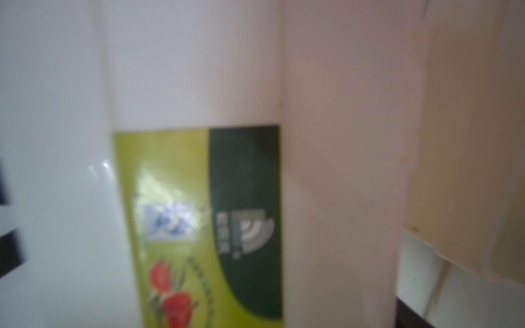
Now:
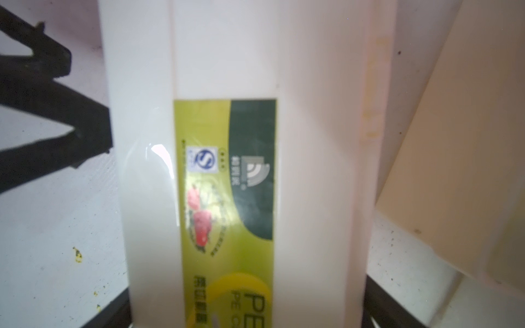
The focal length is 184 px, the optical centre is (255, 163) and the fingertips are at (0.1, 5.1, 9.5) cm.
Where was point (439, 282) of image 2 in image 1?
[431, 268]
